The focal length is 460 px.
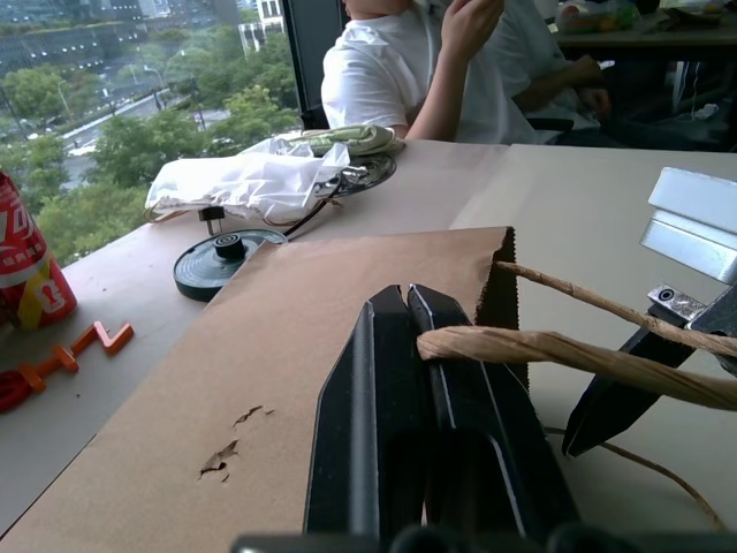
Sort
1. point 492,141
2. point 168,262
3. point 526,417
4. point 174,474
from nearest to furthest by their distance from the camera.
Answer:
point 526,417 → point 174,474 → point 168,262 → point 492,141

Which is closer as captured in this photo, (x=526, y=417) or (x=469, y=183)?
(x=526, y=417)

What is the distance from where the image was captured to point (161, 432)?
15.3cm

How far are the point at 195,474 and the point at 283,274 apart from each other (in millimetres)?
102

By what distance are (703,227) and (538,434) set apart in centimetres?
13.0

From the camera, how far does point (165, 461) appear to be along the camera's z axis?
143 millimetres

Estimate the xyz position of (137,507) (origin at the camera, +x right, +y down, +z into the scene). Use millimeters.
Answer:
(-69, 67, 130)

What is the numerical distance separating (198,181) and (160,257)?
0.130 meters

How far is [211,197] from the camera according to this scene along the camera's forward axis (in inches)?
22.00

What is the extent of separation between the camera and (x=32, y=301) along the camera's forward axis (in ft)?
1.366

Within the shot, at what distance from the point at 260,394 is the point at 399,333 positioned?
98 mm

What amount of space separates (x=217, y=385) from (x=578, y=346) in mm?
135

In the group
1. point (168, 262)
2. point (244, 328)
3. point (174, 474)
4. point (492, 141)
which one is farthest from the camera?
point (492, 141)

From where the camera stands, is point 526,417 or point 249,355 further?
point 249,355

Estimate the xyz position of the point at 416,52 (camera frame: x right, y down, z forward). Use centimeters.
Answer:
(7.9, -44.0, 87.8)

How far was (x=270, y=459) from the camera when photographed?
13.1 centimetres

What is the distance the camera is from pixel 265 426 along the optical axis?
142mm

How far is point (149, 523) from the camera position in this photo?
12.5cm

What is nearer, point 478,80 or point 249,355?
point 249,355

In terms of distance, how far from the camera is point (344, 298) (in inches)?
7.19

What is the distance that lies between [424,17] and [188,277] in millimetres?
717

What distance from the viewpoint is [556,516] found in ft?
0.194

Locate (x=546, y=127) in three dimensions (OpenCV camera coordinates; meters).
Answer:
(0.372, -0.331, 0.988)
